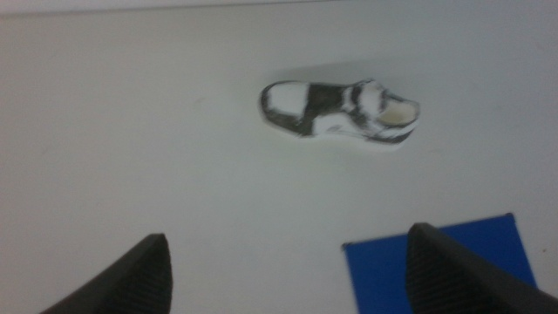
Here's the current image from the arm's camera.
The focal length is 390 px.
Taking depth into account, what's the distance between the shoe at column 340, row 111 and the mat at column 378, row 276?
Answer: The mat at column 378, row 276 lies at a distance from the shoe at column 340, row 111 of about 16.7 cm.
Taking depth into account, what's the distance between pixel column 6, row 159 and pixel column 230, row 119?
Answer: Pixel column 230, row 119 lies at a distance from pixel column 6, row 159 of about 21.4 cm.
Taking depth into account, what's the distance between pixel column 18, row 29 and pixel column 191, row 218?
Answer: Pixel column 191, row 218 lies at a distance from pixel column 18, row 29 of about 27.9 cm.
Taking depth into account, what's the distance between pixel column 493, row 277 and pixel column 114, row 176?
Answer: Pixel column 114, row 176 lies at a distance from pixel column 493, row 277 of about 36.3 cm.
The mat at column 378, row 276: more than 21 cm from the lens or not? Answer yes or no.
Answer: yes
